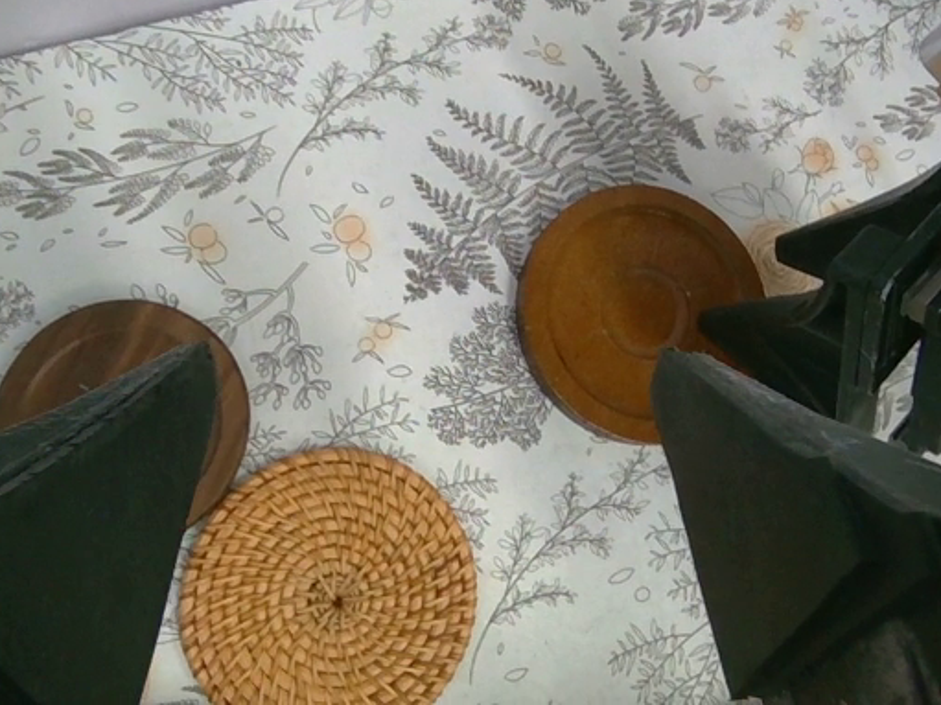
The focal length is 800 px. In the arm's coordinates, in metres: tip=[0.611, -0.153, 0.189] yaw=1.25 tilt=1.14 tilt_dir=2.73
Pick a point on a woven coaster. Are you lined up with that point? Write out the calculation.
Woven coaster: pixel (326, 608)
Going straight down, the gripper lands at: (358, 429)
Offset right in the picture ~ -0.009 m
Offset up in the picture ~ -0.064 m
Picture right, in the arm's axes = (cos(yaw), sin(yaw)) = (cos(1.25), sin(1.25)) = (0.315, 0.949)
Picture up, in the arm's axes = (-sin(yaw), cos(yaw)) = (-0.949, 0.315)
Move = offset right * picture right + offset up * picture up = -0.009 * (0.315, 0.949) + (-0.064) * (-0.949, 0.315) = (0.058, -0.029) m
New position = tip + move = (0.611, -0.153) + (0.058, -0.029) = (0.669, -0.182) m
Distance to move = sqrt(0.058**2 + (-0.029)**2) = 0.065 m
Lined up (within 0.02 m)? 0.065 >= 0.02, so no
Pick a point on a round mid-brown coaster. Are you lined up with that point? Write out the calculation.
Round mid-brown coaster: pixel (641, 262)
Going straight down, the gripper lands at: (358, 429)
Offset right in the picture ~ 0.118 m
Offset up in the picture ~ 0.071 m
Picture right, in the arm's axes = (cos(yaw), sin(yaw)) = (cos(1.25), sin(1.25)) = (0.315, 0.949)
Picture up, in the arm's axes = (-sin(yaw), cos(yaw)) = (-0.949, 0.315)
Move = offset right * picture right + offset up * picture up = 0.118 * (0.315, 0.949) + 0.071 * (-0.949, 0.315) = (-0.030, 0.134) m
New position = tip + move = (0.611, -0.153) + (-0.030, 0.134) = (0.581, -0.019) m
Distance to move = sqrt((-0.030)**2 + 0.134**2) = 0.137 m
Lined up (within 0.02 m)? 0.137 >= 0.02, so no
